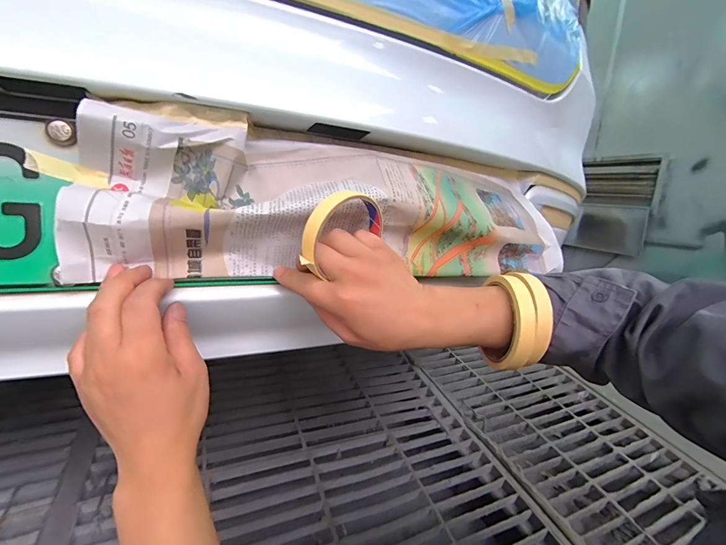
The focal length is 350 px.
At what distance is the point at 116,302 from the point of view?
10.09 inches

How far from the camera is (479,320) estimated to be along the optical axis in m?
0.322

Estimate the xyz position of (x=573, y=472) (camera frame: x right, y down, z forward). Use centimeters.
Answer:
(53.3, 50.6, 87.6)

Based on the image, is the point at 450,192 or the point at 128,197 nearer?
the point at 128,197

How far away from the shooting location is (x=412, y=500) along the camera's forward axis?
751 mm

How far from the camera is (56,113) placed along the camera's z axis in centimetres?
27.1

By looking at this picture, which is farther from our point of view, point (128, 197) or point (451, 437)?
point (451, 437)

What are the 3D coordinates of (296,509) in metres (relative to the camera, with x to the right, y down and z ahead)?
(-0.136, 0.483, 0.706)

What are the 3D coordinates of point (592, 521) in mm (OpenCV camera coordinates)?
(572, 620, 859)

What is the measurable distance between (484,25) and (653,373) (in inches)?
15.68

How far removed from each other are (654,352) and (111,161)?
475 mm

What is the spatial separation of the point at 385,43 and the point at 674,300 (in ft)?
1.181

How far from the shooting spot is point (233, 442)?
81.6 centimetres

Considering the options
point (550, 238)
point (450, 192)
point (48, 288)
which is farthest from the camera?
point (550, 238)

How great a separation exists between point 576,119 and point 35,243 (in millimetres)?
720

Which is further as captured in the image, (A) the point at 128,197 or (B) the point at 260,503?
(B) the point at 260,503

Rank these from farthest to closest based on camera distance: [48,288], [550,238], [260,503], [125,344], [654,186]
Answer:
1. [654,186]
2. [260,503]
3. [550,238]
4. [48,288]
5. [125,344]

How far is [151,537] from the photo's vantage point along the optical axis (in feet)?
0.724

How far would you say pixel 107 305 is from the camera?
0.828 ft

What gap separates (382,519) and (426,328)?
0.607 m

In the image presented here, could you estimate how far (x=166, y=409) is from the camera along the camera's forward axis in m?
0.251

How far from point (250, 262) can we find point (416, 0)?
31.6 cm

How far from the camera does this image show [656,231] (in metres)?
1.427
